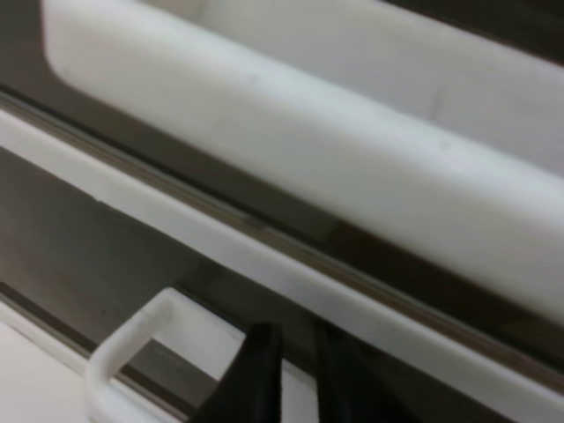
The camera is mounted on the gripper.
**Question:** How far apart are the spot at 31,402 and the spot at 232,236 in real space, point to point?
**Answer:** 12.0 centimetres.

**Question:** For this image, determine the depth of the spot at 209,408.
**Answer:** 8.3 centimetres.

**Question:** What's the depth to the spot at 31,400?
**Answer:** 18.3 centimetres.

